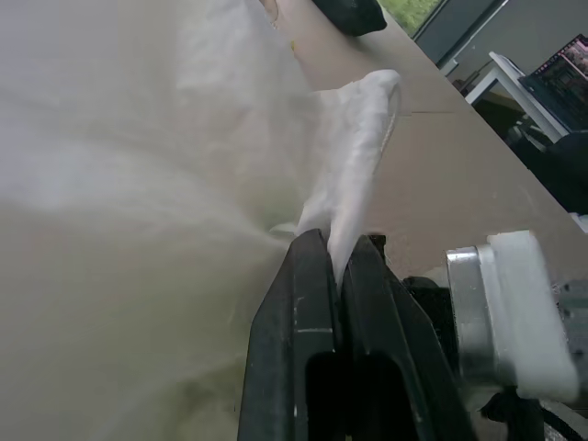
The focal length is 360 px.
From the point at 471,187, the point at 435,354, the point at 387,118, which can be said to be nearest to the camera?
the point at 435,354

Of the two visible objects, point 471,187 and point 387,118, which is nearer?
point 387,118

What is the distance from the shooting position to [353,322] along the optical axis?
61mm

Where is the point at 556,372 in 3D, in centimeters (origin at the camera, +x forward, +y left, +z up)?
(11.0, -8.1, -4.6)

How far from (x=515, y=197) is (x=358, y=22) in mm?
316

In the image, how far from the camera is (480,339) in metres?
0.118

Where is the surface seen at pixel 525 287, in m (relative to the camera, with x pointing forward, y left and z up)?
(0.121, -0.079, -0.022)

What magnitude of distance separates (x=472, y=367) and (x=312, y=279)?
0.086 metres

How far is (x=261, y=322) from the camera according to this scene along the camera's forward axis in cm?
6.3

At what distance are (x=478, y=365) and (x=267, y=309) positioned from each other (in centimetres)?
9.1

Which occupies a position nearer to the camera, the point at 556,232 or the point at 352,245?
the point at 352,245

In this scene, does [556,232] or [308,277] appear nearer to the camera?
[308,277]

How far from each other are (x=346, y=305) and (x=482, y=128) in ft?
2.022

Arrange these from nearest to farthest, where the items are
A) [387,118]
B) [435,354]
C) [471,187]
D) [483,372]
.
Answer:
[435,354] → [387,118] → [483,372] → [471,187]

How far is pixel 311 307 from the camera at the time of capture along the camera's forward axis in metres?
0.062

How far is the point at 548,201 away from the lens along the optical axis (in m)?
0.522

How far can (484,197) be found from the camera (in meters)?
0.419

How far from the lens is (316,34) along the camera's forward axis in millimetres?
456

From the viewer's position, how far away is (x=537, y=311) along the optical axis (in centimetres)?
11.7

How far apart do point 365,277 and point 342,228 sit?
12 millimetres

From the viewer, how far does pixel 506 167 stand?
1.714ft

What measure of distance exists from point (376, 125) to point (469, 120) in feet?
1.869

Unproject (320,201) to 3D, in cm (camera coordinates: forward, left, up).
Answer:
(9.0, -0.7, 0.5)
